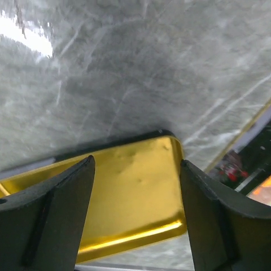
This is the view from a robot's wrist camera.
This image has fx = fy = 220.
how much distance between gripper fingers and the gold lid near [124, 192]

10.7 cm.

